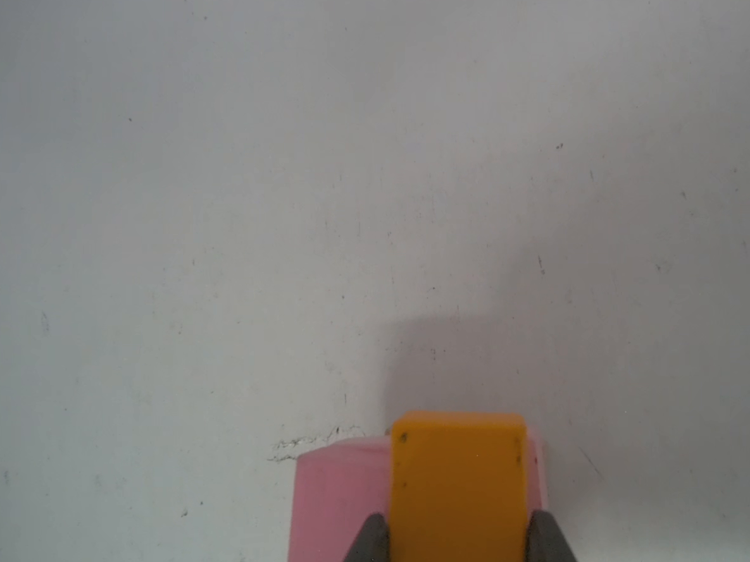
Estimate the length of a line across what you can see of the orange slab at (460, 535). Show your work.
True size ≈ 2.6 cm
Opposite edges: (390, 534), (525, 537)
Size in pixels = sqrt((525 - 390)^2 + (537 - 534)^2) = 135 px
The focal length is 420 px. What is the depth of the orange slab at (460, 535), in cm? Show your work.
Depth = focal length * true size / size in pixels = 420 * 2.6 / 135 = 8.1 cm
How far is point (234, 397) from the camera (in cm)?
16.2
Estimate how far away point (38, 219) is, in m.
0.21
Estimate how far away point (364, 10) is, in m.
0.17
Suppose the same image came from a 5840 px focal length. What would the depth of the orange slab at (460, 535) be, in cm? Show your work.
Depth = focal length * true size / size in pixels = 5840 * 2.6 / 135 = 112.5 cm
